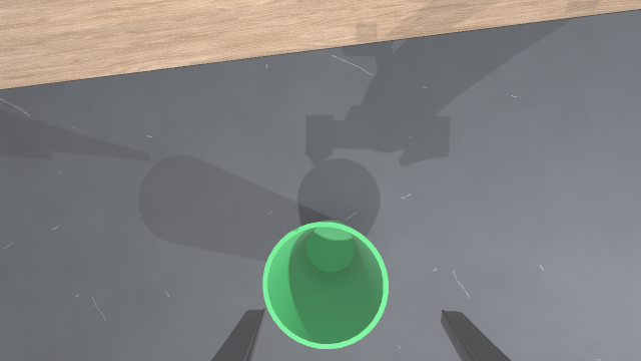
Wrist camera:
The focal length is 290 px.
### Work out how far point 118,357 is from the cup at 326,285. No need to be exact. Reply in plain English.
Point 118,357 and the cup at 326,285 are 235 mm apart.

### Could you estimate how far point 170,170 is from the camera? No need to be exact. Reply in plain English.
The distance between the lens and point 170,170 is 295 mm.

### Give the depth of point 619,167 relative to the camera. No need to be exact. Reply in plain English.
The scene depth at point 619,167 is 265 mm.

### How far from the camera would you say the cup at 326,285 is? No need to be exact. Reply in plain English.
The depth of the cup at 326,285 is 248 mm.

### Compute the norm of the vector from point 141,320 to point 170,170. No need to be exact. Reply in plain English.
Point 141,320 and point 170,170 are 156 mm apart.

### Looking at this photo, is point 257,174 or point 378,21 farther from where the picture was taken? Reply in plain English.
Checking point 257,174 against point 378,21, the farther from the camera turns out to be point 378,21.

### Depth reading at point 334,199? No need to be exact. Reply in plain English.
Seen from the camera, point 334,199 lies at a depth of 283 mm.

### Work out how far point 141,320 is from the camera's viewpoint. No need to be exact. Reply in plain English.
The camera sees point 141,320 at a depth of 293 mm.

